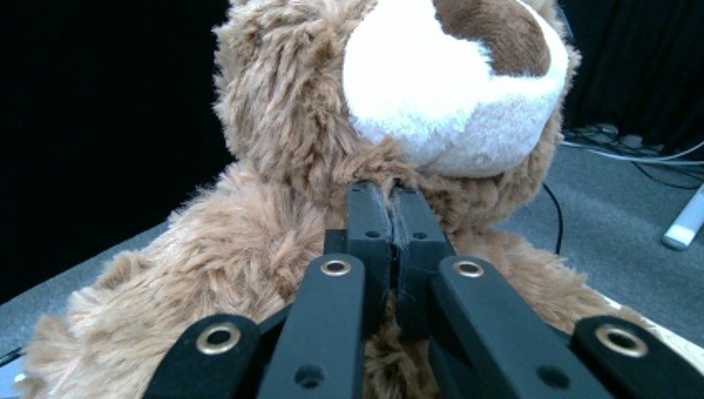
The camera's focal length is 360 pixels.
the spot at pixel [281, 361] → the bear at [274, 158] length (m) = 0.09
